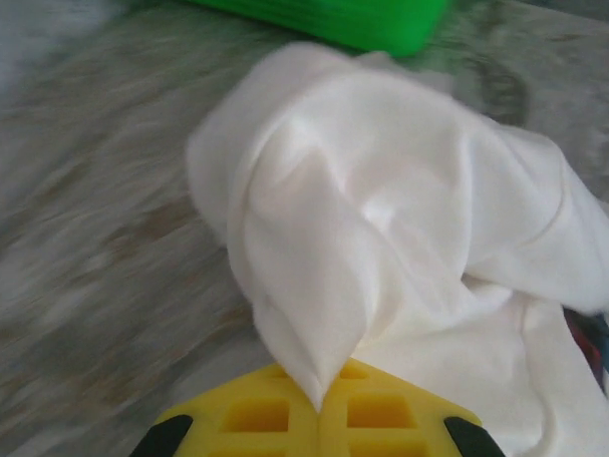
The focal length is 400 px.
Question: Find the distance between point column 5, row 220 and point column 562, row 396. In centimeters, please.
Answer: The distance from point column 5, row 220 to point column 562, row 396 is 34.2 centimeters.

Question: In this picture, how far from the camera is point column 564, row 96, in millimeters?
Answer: Along the camera's viewing axis, point column 564, row 96 is 354 millimeters out.

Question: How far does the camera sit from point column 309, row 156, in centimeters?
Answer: In camera coordinates, point column 309, row 156 has a depth of 9.0 centimeters.

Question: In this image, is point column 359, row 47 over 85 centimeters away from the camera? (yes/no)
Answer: no

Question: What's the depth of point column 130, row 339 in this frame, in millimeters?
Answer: Point column 130, row 339 lies at roughly 233 millimeters from the camera.

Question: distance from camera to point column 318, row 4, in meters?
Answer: Point column 318, row 4 has a depth from the camera of 0.363 meters.

